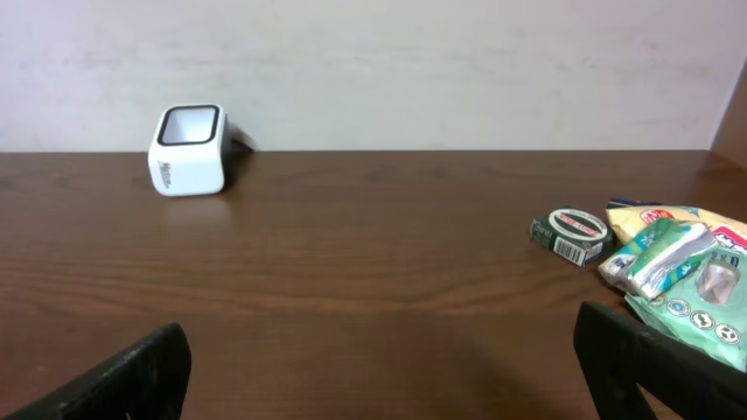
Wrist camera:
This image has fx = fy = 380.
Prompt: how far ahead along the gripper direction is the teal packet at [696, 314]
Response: 14.7 cm

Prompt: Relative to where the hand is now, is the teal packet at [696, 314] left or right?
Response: Right

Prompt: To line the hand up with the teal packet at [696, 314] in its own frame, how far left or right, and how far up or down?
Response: 23.8 cm to the right, 11.3 cm down

